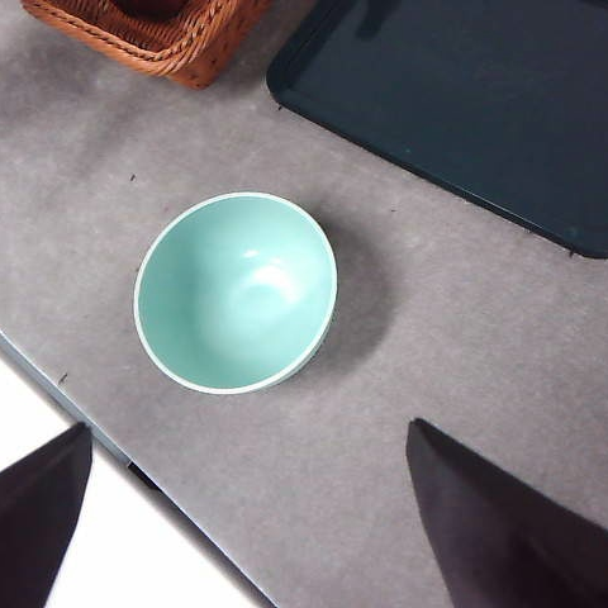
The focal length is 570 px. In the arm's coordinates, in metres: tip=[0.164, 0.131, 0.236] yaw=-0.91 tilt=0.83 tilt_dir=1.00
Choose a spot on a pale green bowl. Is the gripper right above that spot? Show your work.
Pale green bowl: at (237, 281)
Where the gripper would land: (382, 503)
Error right in the picture ≈ -0.081 m
Error up in the picture ≈ 0.139 m
Picture right, in the arm's axes = (cos(yaw), sin(yaw)) = (cos(-0.91), sin(-0.91)) = (0.614, -0.790)
Picture up, in the arm's axes = (-sin(yaw), cos(yaw)) = (0.790, 0.614)
Move = error right × picture right + error up × picture up = -0.081 × (0.614, -0.790) + 0.139 × (0.790, 0.614) = (0.060, 0.149) m
New position = tip + move = (0.164, 0.131) + (0.060, 0.149) = (0.224, 0.280) m
Length of the move = √(0.060² + 0.149²) = 0.161 m
Lined up (within 0.02 m)? 0.161 ≥ 0.02, so no
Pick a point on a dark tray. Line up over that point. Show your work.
Dark tray: at (506, 100)
Where the gripper would land: (382, 503)
Error right in the picture ≈ 0.098 m
Error up in the picture ≈ 0.237 m
Picture right, in the arm's axes = (cos(yaw), sin(yaw)) = (cos(-0.91), sin(-0.91)) = (0.614, -0.790)
Picture up, in the arm's axes = (-sin(yaw), cos(yaw)) = (0.790, 0.614)
Move = error right × picture right + error up × picture up = 0.098 × (0.614, -0.790) + 0.237 × (0.790, 0.614) = (0.247, 0.068) m
New position = tip + move = (0.164, 0.131) + (0.247, 0.068) = (0.411, 0.199) m
Length of the move = √(0.247² + 0.068²) = 0.256 m
Lined up before moving (within 0.02 m)? 0.256 ≥ 0.02, so no
